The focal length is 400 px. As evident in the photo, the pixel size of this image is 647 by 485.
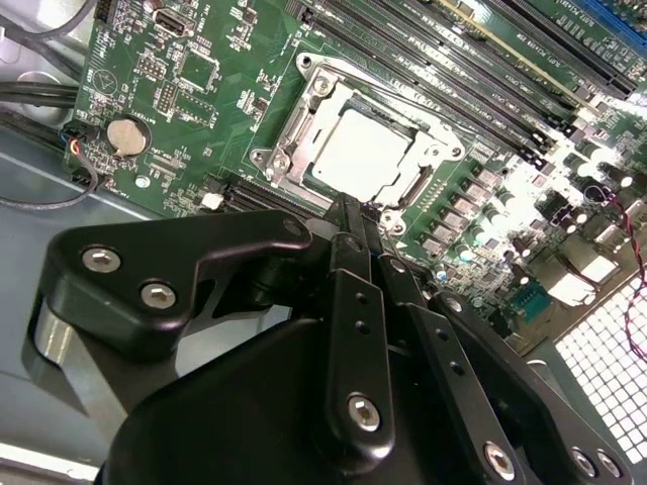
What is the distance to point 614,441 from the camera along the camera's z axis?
195 mm

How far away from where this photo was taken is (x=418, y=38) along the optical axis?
0.188m

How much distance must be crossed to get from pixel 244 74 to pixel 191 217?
0.132 metres

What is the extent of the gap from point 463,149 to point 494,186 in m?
0.032

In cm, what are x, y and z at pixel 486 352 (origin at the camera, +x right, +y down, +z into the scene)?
(4.3, 2.9, 10.4)

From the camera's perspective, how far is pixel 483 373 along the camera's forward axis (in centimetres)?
10.1

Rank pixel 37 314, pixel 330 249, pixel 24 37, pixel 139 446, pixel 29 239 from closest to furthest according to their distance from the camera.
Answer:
pixel 139 446, pixel 37 314, pixel 330 249, pixel 29 239, pixel 24 37

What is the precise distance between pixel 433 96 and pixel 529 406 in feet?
0.519

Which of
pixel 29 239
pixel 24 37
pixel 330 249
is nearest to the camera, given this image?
pixel 330 249

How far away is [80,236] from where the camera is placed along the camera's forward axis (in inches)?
2.91

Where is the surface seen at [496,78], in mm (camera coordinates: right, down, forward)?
(87, -81, 197)

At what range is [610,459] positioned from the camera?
82mm

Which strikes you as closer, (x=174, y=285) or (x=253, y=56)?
(x=174, y=285)

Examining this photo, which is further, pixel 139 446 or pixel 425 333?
pixel 425 333

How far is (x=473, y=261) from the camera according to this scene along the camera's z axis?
0.258 meters

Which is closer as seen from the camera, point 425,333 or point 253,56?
point 425,333

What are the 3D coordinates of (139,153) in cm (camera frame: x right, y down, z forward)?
(-9.9, -4.7, 21.5)

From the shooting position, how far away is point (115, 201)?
9.17 inches

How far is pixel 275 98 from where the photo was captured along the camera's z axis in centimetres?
20.5

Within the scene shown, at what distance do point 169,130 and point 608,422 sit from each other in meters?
0.274

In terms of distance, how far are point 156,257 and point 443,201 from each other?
0.190 meters

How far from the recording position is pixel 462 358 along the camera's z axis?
0.292ft

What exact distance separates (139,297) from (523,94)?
20.6 cm
